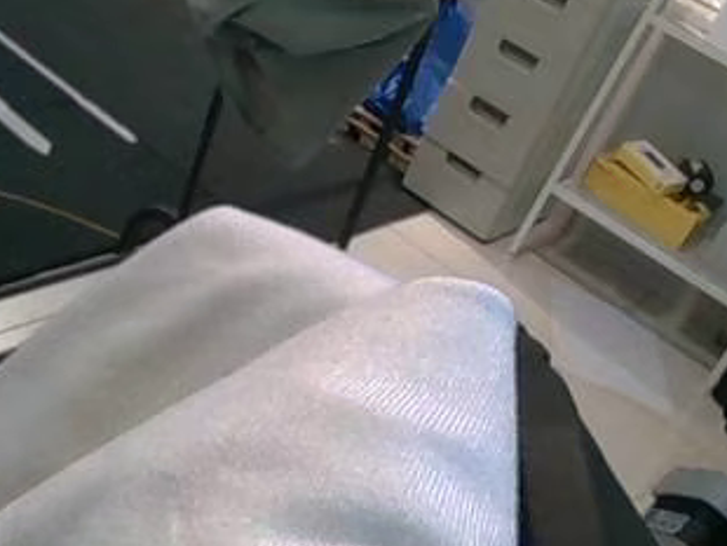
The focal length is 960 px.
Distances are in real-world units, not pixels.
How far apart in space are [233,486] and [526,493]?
0.078ft

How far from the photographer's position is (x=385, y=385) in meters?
0.073

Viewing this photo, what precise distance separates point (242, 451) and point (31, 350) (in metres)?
0.093

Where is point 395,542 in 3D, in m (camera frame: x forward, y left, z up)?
(0.075, -0.002, -0.021)

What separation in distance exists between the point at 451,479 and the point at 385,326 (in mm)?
13

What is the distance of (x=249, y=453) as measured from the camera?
0.079m

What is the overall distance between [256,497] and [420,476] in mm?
13

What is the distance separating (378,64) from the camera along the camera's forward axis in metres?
1.056

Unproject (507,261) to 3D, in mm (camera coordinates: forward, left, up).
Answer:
(2085, -319, 27)

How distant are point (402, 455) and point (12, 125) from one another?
172.1 cm

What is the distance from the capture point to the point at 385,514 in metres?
0.075

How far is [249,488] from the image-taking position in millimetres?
77

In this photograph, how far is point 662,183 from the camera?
1929mm

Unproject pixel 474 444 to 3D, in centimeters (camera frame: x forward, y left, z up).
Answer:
(7.3, -0.9, -1.3)

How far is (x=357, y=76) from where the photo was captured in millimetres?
1057

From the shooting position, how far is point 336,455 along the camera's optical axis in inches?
3.05

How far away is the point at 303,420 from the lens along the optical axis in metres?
0.080
